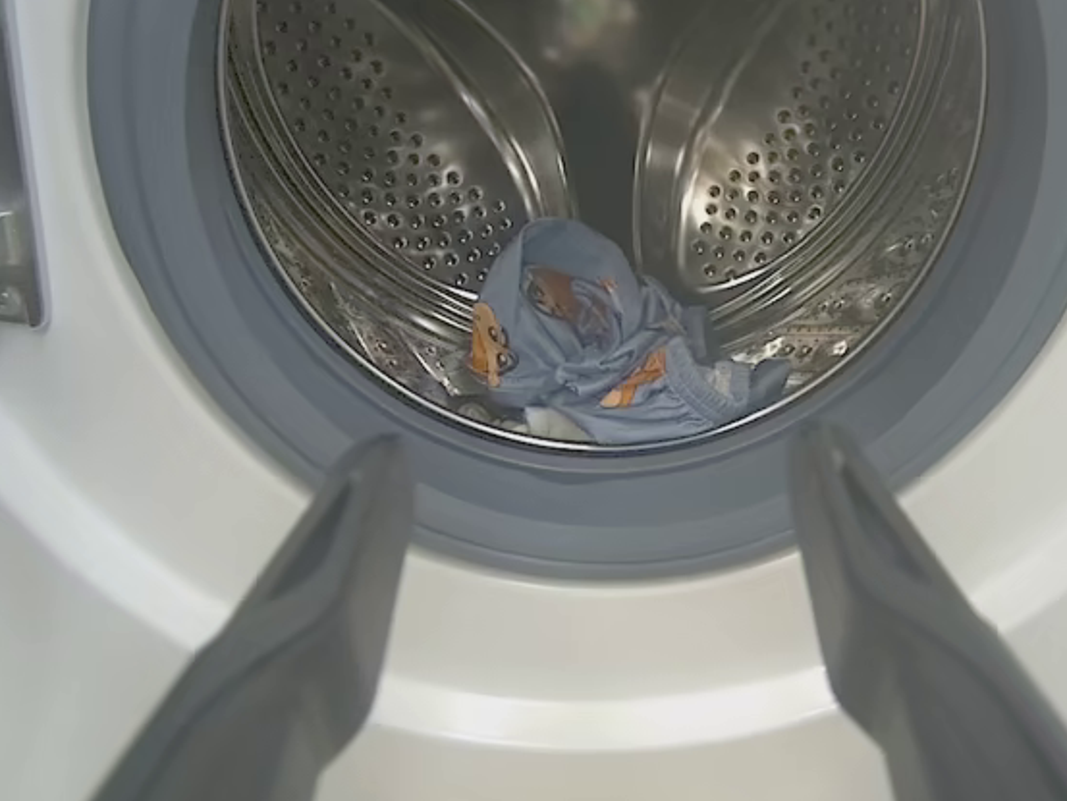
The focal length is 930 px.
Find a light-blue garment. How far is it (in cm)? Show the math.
Location: (589, 342)
Edge pixels: (571, 421), (662, 290)
Apparent size = sqrt((662 - 571)^2 + (421 - 290)^2) = 160 px
Actual size: about 8.0 cm
Depth = focal length * actual size / apparent size = 930 * 8.0 / 160 = 46.5 cm
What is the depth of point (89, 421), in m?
0.315
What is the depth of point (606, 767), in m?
0.386
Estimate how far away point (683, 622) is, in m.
0.379
